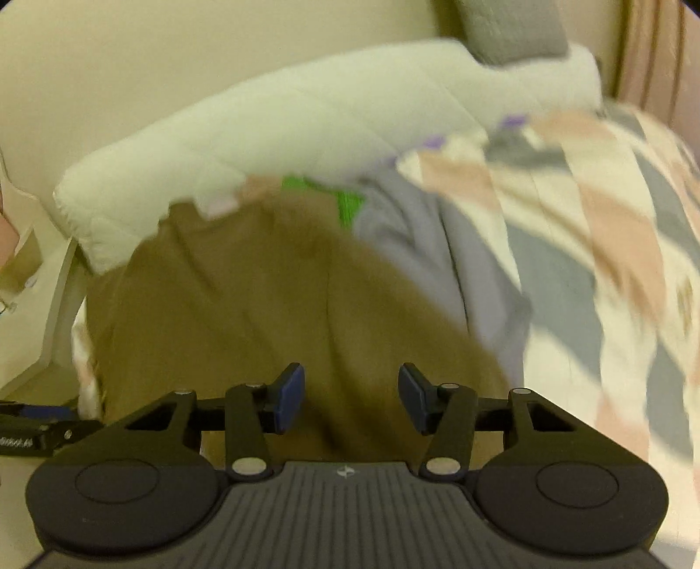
Operator: What's the z-distance of the grey garment at 442,245 from the camera?
(A) 11.4 inches
(B) 19.8 inches
Robot: A
Operator: So which is further, the patchwork quilt at 591,245 or point 159,192?
(A) point 159,192
(B) the patchwork quilt at 591,245
Robot: A
Operator: Estimate the distance from the camera to point 124,199.
(A) 8.0 inches
(B) 16.0 inches
Robot: B
Operator: How far would I have to move to get from the grey garment at 442,245 to the patchwork quilt at 591,245 in a straight line?
(A) 7.3 inches
(B) 3.7 inches
(C) 14.4 inches
Robot: A
Operator: Point 504,251 — depth?
(A) 11.9 inches
(B) 5.9 inches
Robot: A
